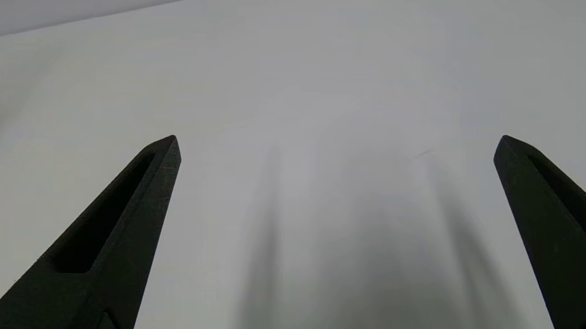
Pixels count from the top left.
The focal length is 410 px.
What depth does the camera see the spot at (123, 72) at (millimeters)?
That's 441 mm.
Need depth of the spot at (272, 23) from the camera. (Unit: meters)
The spot at (272, 23) sits about 0.464 m away.
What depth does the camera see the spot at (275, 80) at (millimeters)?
It's roughly 374 mm from the lens.
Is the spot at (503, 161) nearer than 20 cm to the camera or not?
yes
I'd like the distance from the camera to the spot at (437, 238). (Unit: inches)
The depth is 8.8 in.
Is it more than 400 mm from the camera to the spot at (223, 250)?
no
